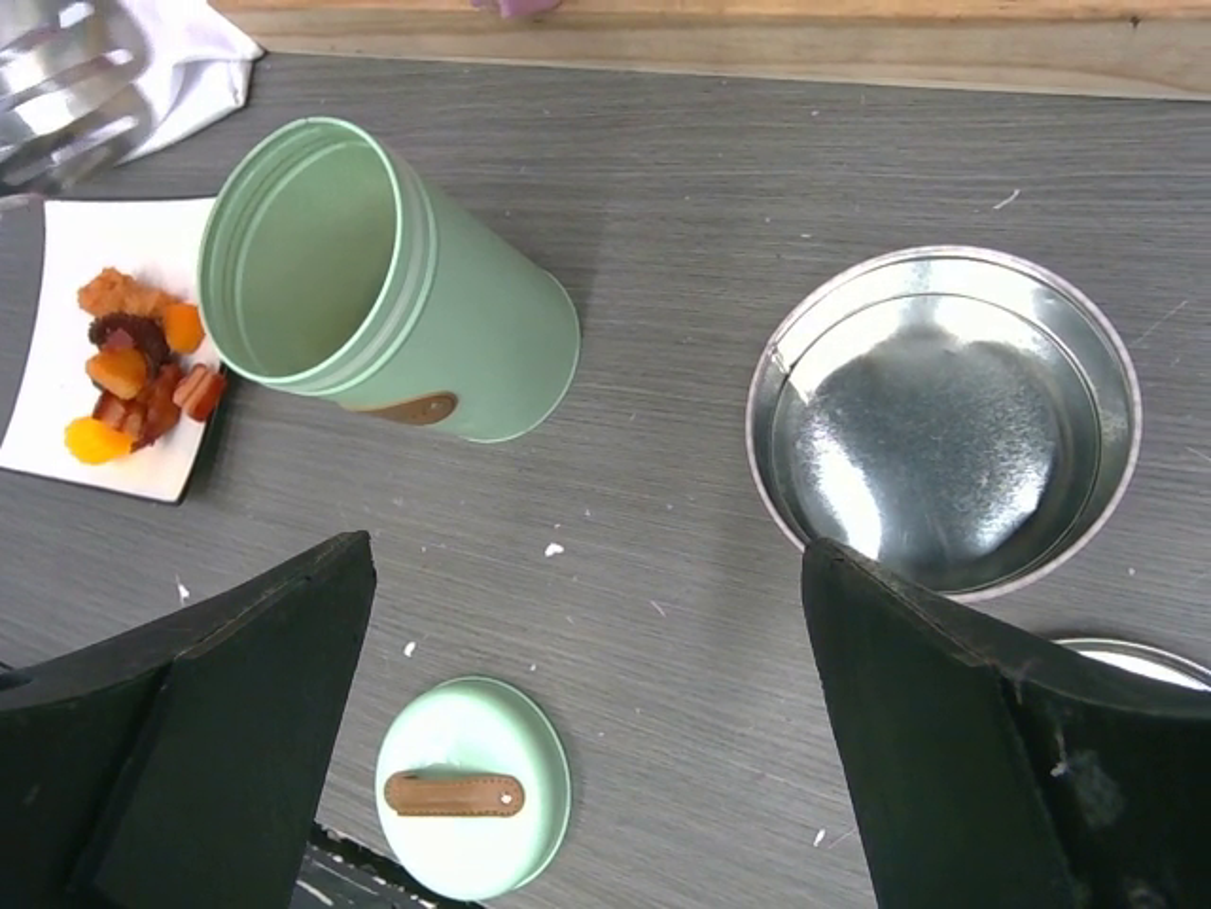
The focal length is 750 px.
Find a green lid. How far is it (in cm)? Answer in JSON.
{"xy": [473, 724], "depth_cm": 37.7}
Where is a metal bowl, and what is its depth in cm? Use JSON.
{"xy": [943, 421], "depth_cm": 32.5}
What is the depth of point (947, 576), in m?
0.319
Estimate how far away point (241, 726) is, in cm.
9.5
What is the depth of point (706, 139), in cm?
39.1
